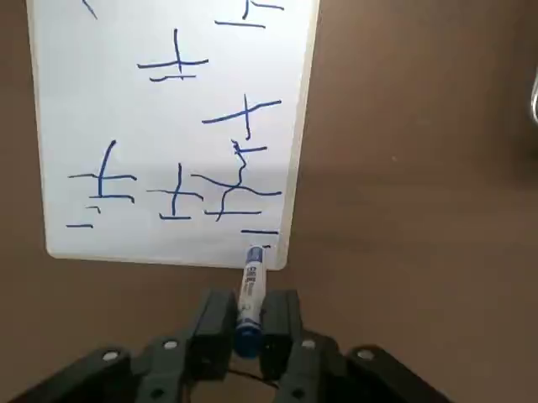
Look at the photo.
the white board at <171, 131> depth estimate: 280 millimeters
